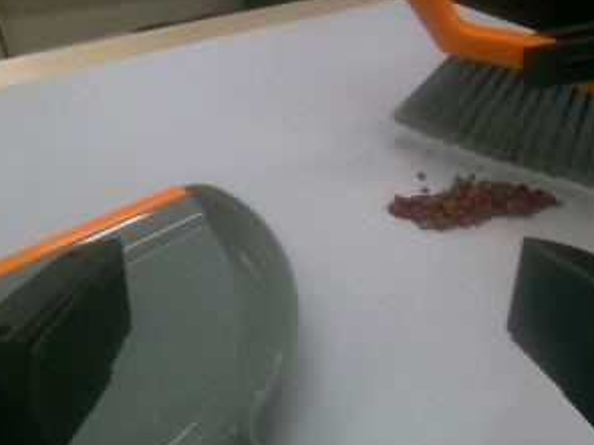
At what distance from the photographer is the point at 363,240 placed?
25.2cm

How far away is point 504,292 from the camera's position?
0.235m

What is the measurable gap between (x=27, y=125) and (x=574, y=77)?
0.342m

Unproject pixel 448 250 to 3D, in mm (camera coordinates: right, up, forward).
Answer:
(86, -16, 254)

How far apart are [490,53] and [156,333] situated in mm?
242

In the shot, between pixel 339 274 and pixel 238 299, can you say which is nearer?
pixel 238 299

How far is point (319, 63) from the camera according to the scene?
0.431m

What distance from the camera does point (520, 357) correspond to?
0.206 m

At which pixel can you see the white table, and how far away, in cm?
(152, 119), 32.0 cm

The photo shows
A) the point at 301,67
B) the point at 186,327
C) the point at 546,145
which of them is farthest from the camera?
the point at 301,67

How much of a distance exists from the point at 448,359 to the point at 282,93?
25.8cm

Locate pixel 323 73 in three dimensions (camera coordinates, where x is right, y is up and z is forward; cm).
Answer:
(2.4, 14.0, 41.4)

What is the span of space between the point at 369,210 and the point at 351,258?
0.146 feet

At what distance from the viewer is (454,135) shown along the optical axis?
32.4 centimetres

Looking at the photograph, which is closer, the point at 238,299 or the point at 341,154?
the point at 238,299

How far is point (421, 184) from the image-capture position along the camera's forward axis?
0.300 m

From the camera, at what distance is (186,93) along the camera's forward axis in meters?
0.355

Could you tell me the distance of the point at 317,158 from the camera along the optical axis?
307 mm
